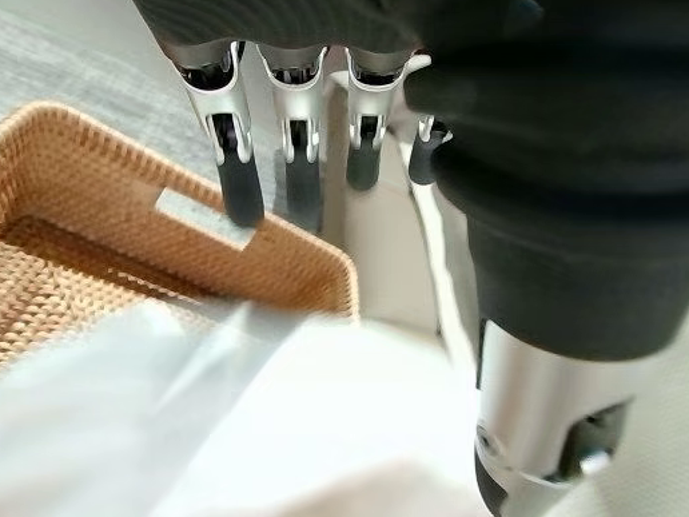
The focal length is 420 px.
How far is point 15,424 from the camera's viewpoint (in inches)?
5.52

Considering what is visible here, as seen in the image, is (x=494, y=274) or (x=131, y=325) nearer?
(x=494, y=274)

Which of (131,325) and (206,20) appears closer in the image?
(206,20)

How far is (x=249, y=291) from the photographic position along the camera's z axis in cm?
36.2

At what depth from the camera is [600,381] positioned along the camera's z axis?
0.202 feet

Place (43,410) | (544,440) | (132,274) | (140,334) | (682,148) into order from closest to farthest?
(682,148)
(544,440)
(43,410)
(140,334)
(132,274)

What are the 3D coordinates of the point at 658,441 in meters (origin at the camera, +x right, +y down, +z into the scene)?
(0.162, 0.095, 0.220)

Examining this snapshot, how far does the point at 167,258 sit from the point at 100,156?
93 millimetres

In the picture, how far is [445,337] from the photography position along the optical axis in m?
0.349

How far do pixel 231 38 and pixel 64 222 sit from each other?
0.978 feet

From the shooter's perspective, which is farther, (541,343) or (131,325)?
(131,325)

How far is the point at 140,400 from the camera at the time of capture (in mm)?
166

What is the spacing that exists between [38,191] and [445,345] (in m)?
0.330

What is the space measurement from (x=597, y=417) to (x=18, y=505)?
0.572ft

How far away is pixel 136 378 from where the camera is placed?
0.171m

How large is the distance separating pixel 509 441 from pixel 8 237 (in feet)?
1.181

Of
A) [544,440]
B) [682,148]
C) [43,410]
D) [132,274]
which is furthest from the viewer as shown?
[132,274]

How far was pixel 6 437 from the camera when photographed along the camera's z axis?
138 mm

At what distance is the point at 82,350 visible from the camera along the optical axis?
17.2 cm

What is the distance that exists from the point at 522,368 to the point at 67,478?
15.4 cm

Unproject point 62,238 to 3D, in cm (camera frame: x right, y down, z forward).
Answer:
(-22.1, -1.6, 31.5)

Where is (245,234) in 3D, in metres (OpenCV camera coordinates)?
(-0.083, -0.020, 0.338)

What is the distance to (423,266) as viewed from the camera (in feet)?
1.354
